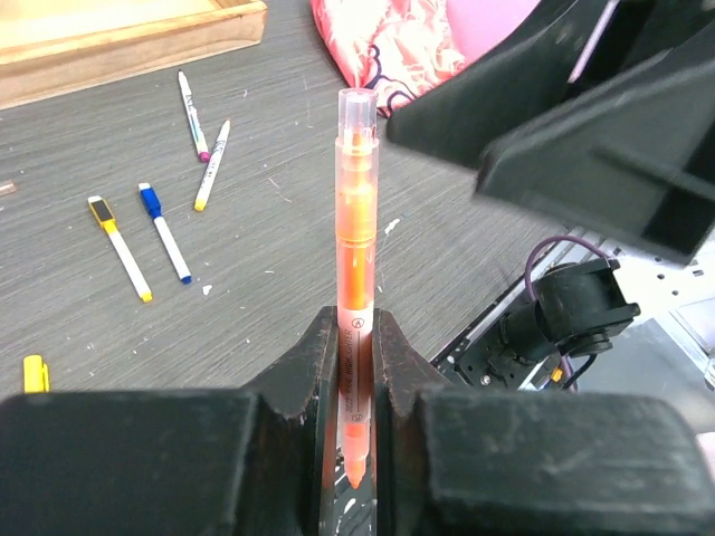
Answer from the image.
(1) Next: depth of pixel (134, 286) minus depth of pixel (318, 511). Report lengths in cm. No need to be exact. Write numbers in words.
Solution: Thirty centimetres.
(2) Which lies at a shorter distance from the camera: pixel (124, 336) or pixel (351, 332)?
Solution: Pixel (351, 332).
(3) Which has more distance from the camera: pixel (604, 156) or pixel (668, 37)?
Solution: Pixel (668, 37).
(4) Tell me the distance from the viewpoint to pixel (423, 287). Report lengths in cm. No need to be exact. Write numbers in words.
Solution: Fifty-two centimetres.
